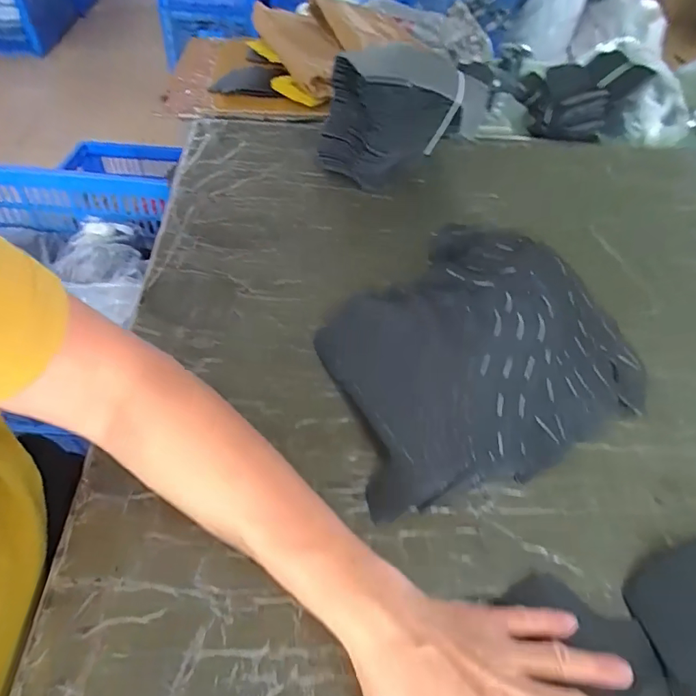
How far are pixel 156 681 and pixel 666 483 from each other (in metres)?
0.401

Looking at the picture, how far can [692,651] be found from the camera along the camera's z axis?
303 millimetres

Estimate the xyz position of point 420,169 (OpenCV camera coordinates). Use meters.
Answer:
(0.102, -0.252, 0.656)

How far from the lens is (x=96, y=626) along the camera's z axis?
0.933 feet

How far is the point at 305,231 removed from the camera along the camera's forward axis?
542 mm

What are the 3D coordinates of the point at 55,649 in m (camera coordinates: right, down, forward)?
(-0.172, 0.177, 0.274)

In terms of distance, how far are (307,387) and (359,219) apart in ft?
0.802

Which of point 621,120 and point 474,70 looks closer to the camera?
point 474,70

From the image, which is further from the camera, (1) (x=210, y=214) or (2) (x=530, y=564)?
(1) (x=210, y=214)

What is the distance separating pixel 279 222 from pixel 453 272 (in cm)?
22.0

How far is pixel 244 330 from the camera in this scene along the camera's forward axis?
0.445 meters

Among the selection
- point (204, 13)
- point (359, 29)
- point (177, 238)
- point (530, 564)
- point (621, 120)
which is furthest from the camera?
point (204, 13)

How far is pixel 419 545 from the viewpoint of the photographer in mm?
339

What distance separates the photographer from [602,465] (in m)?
0.387

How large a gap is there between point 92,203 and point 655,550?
1013 millimetres

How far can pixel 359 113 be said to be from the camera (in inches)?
21.73

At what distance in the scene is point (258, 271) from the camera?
19.42 inches

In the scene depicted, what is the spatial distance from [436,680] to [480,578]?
0.094 m

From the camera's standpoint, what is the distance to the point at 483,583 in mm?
325

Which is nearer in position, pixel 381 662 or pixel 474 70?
pixel 381 662

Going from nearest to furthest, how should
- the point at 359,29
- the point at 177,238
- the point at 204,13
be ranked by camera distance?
the point at 177,238 < the point at 359,29 < the point at 204,13

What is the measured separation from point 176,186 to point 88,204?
1.495 feet

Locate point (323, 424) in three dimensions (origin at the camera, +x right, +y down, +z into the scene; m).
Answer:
(-0.020, 0.064, 0.391)
